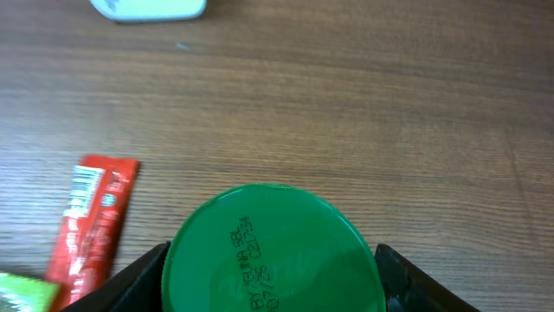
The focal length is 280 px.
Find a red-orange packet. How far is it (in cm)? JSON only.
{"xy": [80, 267], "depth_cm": 15.3}
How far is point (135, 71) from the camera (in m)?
0.221
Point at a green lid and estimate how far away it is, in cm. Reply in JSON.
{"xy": [270, 254], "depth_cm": 7.4}
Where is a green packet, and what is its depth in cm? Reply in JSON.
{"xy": [28, 294], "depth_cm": 13.8}
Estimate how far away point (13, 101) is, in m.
0.198
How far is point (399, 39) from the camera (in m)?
0.270
